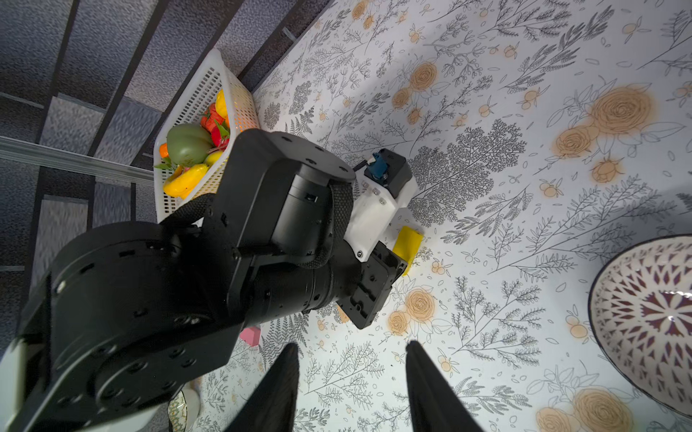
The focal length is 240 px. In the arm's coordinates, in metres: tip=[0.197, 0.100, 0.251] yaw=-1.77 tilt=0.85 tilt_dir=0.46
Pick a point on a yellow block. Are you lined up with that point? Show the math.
Yellow block: pixel (407, 245)
Where the gripper would land if lowered straight down: (466, 293)
Error right in the picture ≈ -0.063 m
Error up in the picture ≈ 0.056 m
Picture right, in the arm's axes = (cos(yaw), sin(yaw)) = (cos(-1.77), sin(-1.77)) = (-0.198, -0.980)
Picture up, in the arm's axes = (-sin(yaw), cos(yaw)) = (0.980, -0.198)
Move = error right * picture right + error up * picture up = -0.063 * (-0.198, -0.980) + 0.056 * (0.980, -0.198) = (0.067, 0.051) m
New position = tip + move = (0.197, 0.100) + (0.067, 0.051) = (0.264, 0.151) m
Length of the move = sqrt(0.067^2 + 0.051^2) = 0.084 m
Lined up (within 0.02 m)? 0.084 >= 0.02, so no
